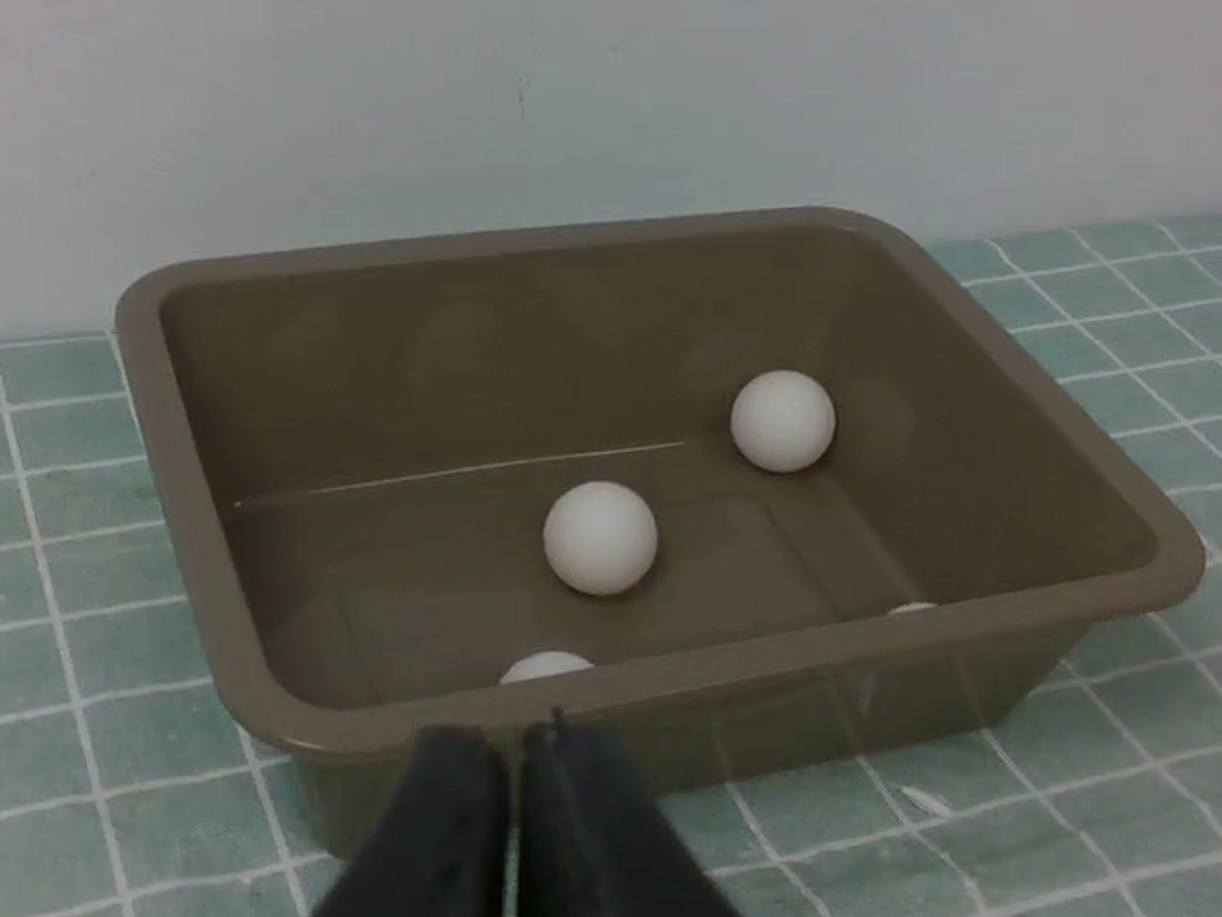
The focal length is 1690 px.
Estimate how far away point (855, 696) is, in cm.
50.2
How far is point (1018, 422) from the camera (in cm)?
55.9
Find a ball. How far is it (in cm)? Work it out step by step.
Pixel: (602, 524)
Opposite edges: (599, 482), (599, 595)
Size in the image = 595 - 482 = 113 px
Physical size ≈ 3.8 cm
Distance from the camera = focal length · physical size / size in the image = 1690 · 3.8 / 113 = 56.8 cm
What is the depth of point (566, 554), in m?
0.57
